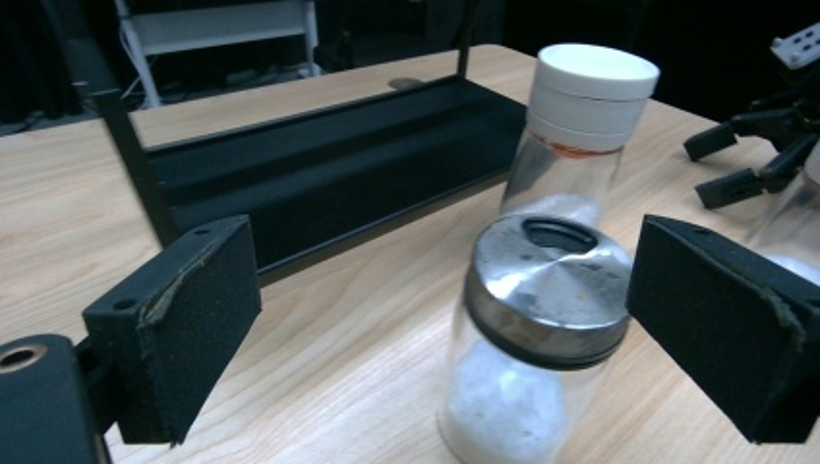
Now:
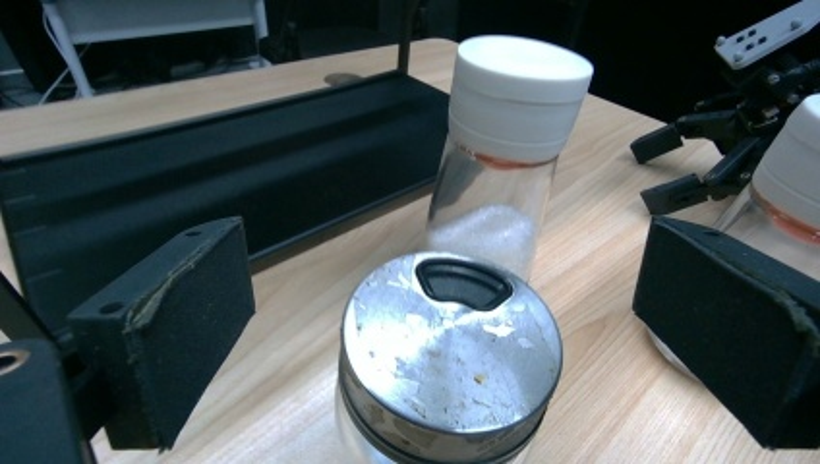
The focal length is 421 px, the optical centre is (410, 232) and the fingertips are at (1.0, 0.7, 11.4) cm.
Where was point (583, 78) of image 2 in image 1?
[650, 78]
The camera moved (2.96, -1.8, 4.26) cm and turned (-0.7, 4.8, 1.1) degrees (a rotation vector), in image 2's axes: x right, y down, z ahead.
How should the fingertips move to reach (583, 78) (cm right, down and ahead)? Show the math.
In image 1: (650, 78)
Lens distortion: small, but there's too little parallax to triangulate reliably
Depth ≈ 18.5 cm
Right of the camera = (x − centre x) × depth / focal length = (583 − 410) × 18.5 / 421 = 7.6 cm
Down from the camera = (y − centre y) × depth / focal length = (78 − 232) × 18.5 / 421 = -6.8 cm
From the fingertips = (right, down, depth) − fingertips = (7.6, -6.8, 18.5) − (1.0, 0.7, 11.4) = (6.6, -7.5, 7.1) cm
Between the fingers? no
